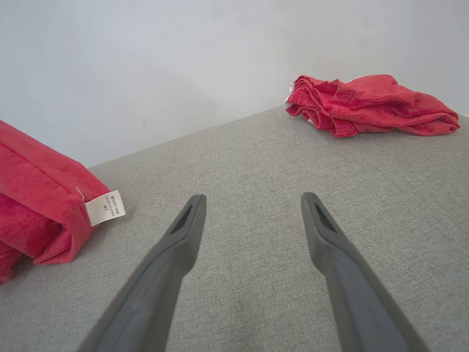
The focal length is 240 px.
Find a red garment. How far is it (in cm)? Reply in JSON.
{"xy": [369, 104], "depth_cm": 25.4}
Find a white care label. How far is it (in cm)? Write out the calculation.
Location: (104, 208)
Edges: (100, 195), (108, 219)
Size in the image = √((108 − 100)² + (219 − 195)²) = 25 px
True size ≈ 2.6 cm
Distance from the camera = focal length × true size ÷ size in the image = 240 × 2.6 ÷ 25 = 25.0 cm
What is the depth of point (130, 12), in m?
0.44
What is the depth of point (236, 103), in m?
0.58
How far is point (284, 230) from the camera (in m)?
0.20
